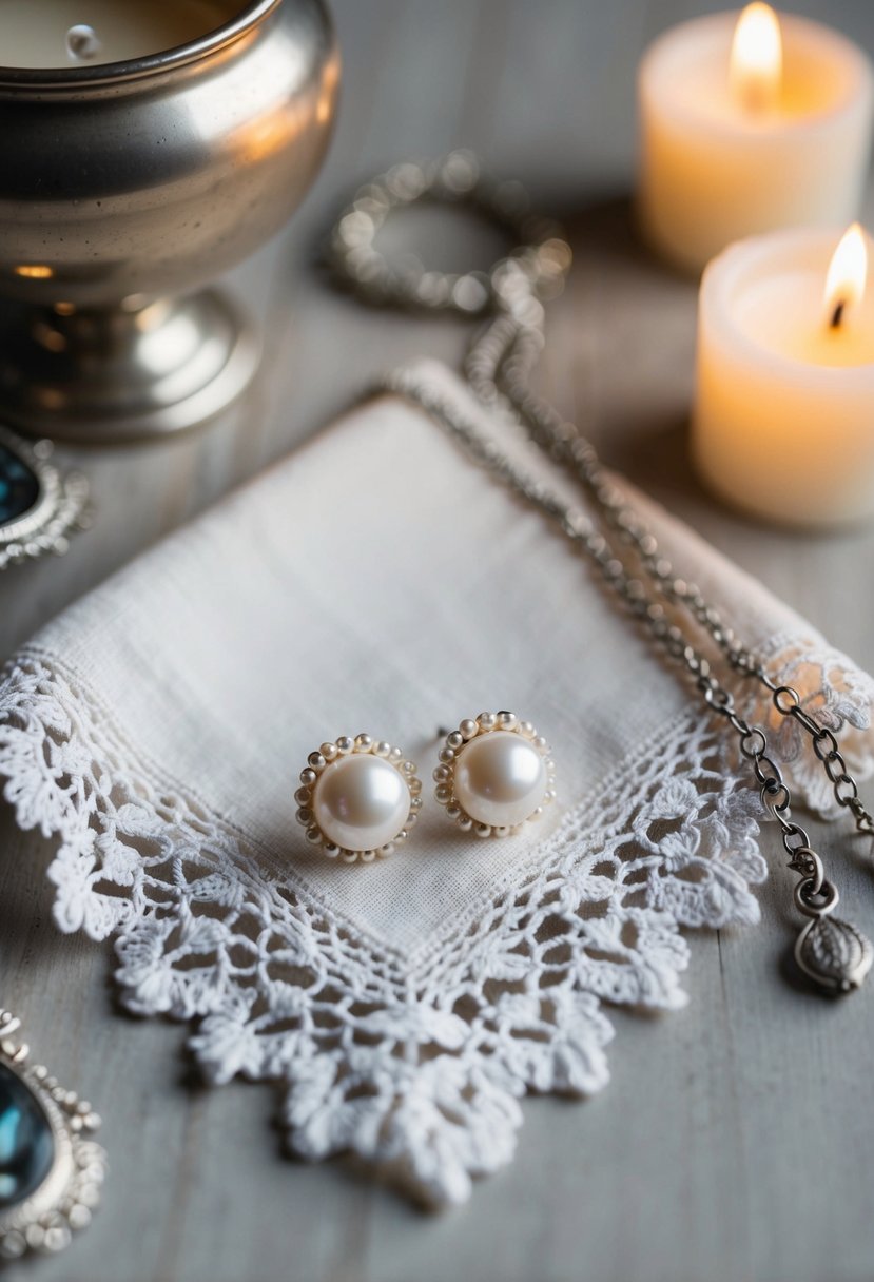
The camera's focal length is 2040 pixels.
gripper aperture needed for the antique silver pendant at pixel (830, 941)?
0.008 m
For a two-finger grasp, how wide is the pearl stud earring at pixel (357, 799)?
0.014 m
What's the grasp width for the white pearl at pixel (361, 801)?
0.011 m
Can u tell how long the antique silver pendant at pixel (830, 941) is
0.014 m
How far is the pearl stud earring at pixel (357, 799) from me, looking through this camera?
0.231 m
